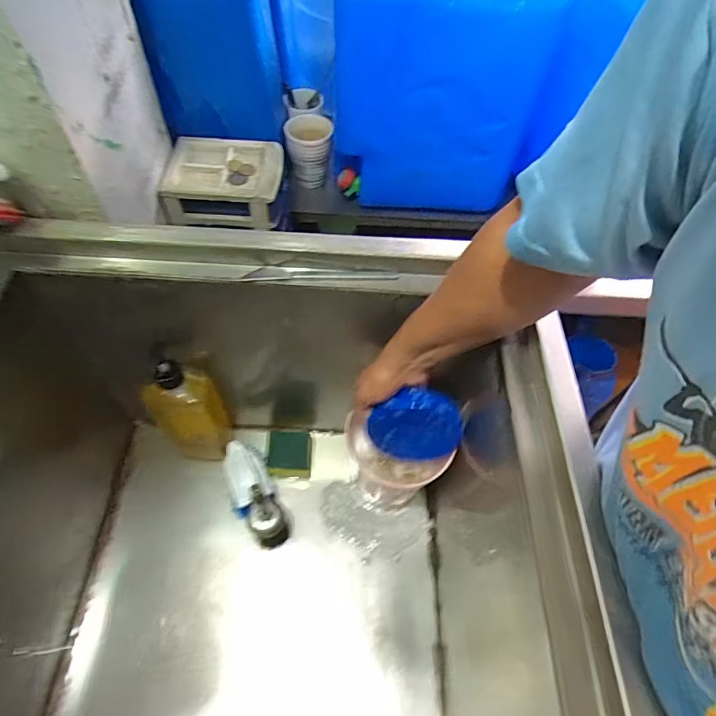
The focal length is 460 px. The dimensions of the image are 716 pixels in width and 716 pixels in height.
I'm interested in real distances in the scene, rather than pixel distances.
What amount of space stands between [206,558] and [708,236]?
74.9 cm

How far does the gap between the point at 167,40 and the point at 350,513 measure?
0.75 metres

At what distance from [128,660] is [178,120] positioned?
791mm

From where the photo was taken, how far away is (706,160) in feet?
0.58

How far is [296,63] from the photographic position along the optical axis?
1.12m

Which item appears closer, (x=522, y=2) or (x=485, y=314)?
(x=485, y=314)

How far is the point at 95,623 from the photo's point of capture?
64.9cm

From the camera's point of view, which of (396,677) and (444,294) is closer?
(444,294)

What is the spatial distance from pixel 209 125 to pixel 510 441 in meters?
0.68

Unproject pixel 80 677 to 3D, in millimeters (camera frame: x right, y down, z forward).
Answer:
(-372, 428, 618)

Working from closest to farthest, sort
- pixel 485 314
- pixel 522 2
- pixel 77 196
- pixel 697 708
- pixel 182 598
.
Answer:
pixel 697 708, pixel 485 314, pixel 77 196, pixel 522 2, pixel 182 598

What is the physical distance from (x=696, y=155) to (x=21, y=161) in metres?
0.55

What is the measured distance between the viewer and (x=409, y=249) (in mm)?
495

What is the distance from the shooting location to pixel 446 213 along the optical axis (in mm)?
902

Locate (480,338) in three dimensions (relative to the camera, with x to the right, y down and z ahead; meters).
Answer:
(0.122, -0.019, 0.458)

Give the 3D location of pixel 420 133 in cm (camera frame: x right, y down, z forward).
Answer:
(10.0, -36.1, 74.1)

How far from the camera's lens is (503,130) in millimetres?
753

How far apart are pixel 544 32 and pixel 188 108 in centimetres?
53.3

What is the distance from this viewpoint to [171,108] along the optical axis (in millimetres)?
700

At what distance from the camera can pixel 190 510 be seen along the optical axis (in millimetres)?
746

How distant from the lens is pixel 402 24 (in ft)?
2.03

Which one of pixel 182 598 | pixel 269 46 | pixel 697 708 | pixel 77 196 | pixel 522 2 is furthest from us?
pixel 269 46
